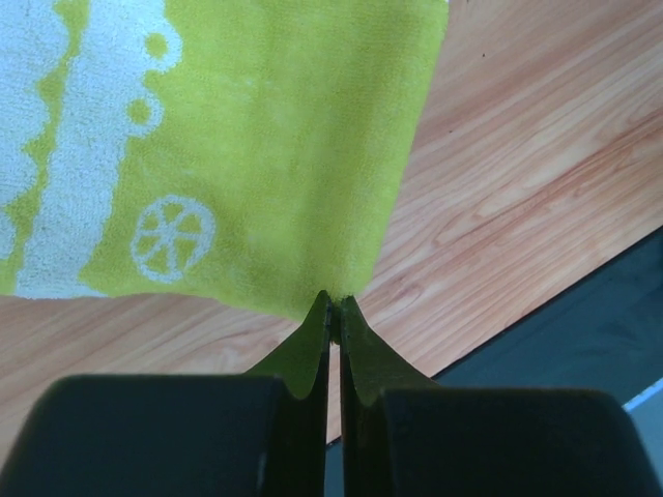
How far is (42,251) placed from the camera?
0.137 metres

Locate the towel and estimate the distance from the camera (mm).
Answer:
(280, 156), 148 mm

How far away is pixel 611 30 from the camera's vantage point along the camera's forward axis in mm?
187

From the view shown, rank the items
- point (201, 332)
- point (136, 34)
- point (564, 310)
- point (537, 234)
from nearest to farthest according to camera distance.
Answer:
point (136, 34) → point (201, 332) → point (537, 234) → point (564, 310)

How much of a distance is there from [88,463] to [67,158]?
13.3 cm

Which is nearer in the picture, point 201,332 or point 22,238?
point 22,238

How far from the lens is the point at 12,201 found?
13.1 cm

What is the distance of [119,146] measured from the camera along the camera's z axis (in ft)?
0.440

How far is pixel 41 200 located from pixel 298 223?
0.086 meters

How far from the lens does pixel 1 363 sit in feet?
0.520

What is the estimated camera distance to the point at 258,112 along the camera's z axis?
5.65 inches

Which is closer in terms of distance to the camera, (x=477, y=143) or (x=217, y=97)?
(x=217, y=97)

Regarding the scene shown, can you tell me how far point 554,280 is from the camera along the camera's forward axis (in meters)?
0.230

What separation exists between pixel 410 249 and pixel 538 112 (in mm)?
88

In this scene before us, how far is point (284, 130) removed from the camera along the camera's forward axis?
0.481 ft

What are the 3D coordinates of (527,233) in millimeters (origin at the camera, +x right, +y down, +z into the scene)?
(100, -10, 213)

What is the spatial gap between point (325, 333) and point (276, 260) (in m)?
0.055

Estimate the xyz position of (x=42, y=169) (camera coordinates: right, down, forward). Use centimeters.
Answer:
(-9.7, -2.7, 13.1)
